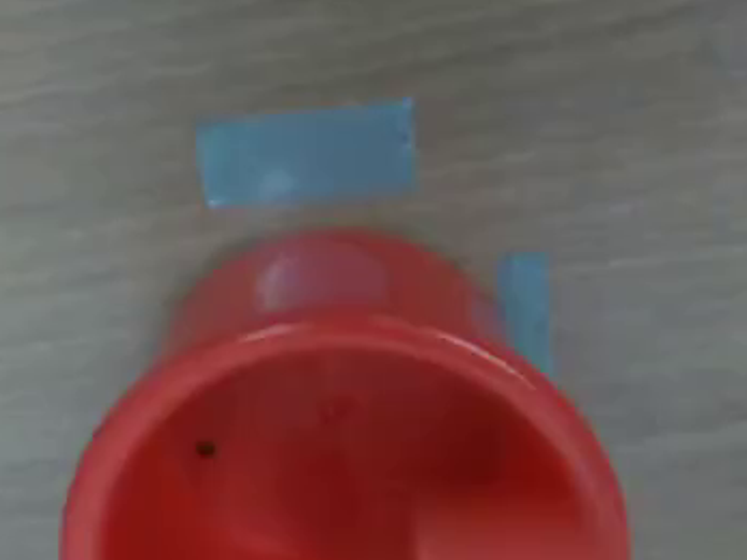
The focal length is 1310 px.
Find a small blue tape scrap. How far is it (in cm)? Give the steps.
Location: (328, 151)
Opposite edges: (198, 168), (414, 145)
Size in the image = √((414 − 198)² + (168 − 145)²) = 217 px
True size ≈ 4.4 cm
Distance from the camera = focal length × true size ÷ size in the image = 1310 × 4.4 ÷ 217 = 26.6 cm
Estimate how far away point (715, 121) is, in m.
0.26
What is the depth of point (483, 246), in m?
0.27
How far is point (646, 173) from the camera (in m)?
0.27
